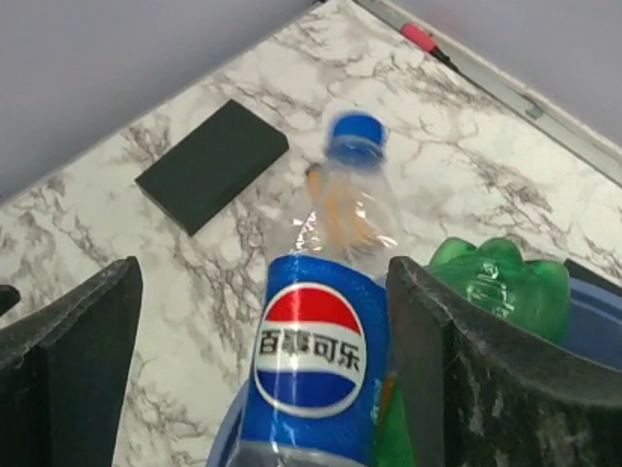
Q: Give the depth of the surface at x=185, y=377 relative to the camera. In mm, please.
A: The camera is 582 mm from the surface at x=185, y=377.
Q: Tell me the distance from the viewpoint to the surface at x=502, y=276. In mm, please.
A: The depth is 251 mm.
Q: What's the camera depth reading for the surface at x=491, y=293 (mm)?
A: The surface at x=491, y=293 sits about 248 mm away.
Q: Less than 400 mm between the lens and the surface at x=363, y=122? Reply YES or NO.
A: YES
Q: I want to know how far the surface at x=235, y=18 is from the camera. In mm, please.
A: It's 811 mm away.
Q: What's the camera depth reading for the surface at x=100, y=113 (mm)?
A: Its depth is about 774 mm.
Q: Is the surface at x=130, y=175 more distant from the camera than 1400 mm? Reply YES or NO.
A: NO
